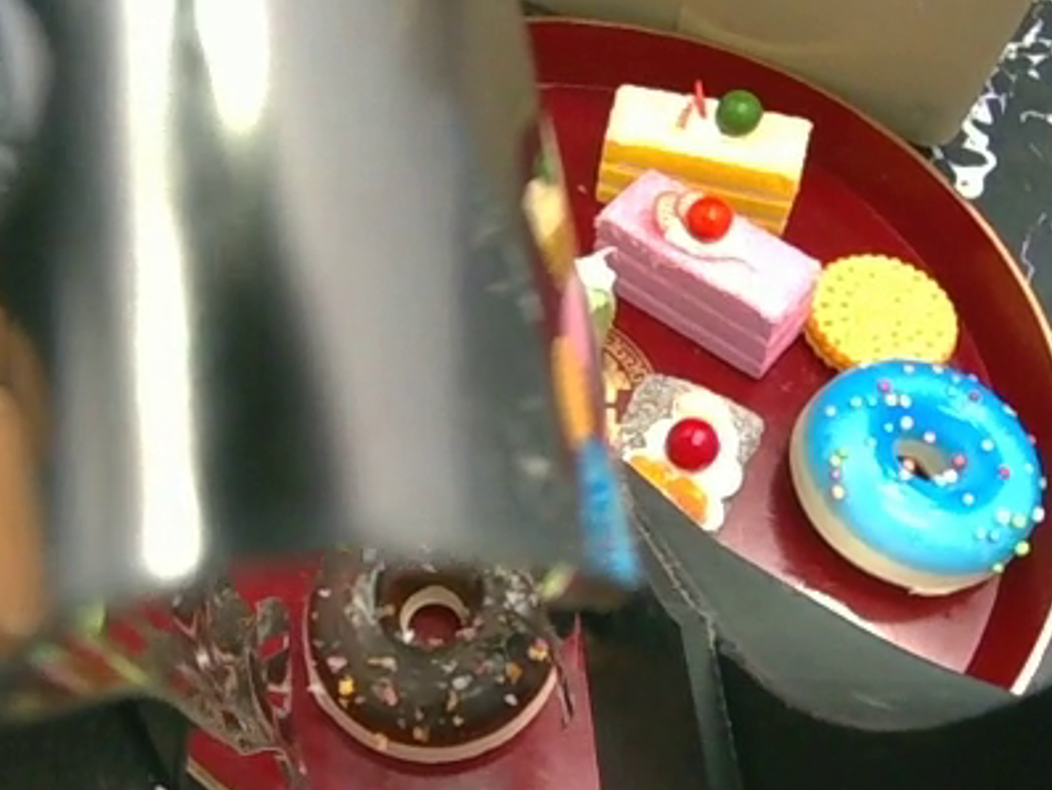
Carrying the chocolate doughnut at (427, 695) to the blue doughnut at (942, 523) means a horizontal move to the right in the frame.
The chocolate doughnut at (427, 695) is placed, relative to the cake slice at (716, 277), to the left in this shot.
Vertical direction in the photo, the blue doughnut at (942, 523) to the cake slice at (716, 277): up.
Looking at the image, the chocolate doughnut at (427, 695) is positioned relative to the cake slice at (716, 277) in this vertical direction: down.
